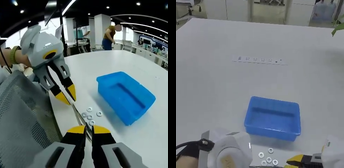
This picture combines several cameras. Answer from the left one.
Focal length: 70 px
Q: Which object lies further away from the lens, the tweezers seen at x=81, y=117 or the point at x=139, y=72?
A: point at x=139, y=72
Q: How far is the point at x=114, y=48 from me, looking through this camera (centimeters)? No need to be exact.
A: 269
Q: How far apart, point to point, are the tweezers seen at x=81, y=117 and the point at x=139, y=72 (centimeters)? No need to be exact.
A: 43
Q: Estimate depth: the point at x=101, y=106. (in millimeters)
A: 202
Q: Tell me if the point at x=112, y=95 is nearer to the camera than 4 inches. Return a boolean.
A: False
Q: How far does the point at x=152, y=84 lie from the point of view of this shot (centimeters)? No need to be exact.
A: 26
